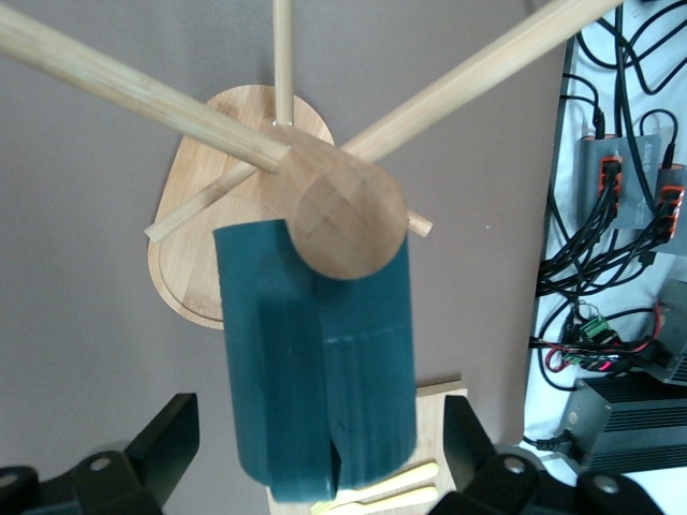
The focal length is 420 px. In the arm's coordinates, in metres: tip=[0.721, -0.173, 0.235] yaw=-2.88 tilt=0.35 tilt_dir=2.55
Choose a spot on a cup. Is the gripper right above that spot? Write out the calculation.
Cup: pixel (316, 366)
Where the gripper would land: (320, 419)
Gap right in the picture ~ -0.005 m
Gap up in the picture ~ 0.044 m
Picture right, in the arm's axes = (cos(yaw), sin(yaw)) = (cos(-2.88), sin(-2.88)) = (-0.966, -0.259)
Picture up, in the arm's axes = (-sin(yaw), cos(yaw)) = (0.259, -0.966)
Move = gap right * picture right + gap up * picture up = -0.005 * (-0.966, -0.259) + 0.044 * (0.259, -0.966) = (0.016, -0.041) m
New position = tip + move = (0.721, -0.173) + (0.016, -0.041) = (0.737, -0.214) m
Distance to move = sqrt(0.016**2 + (-0.041)**2) = 0.044 m
Lined up (within 0.02 m)? 0.044 >= 0.02, so no
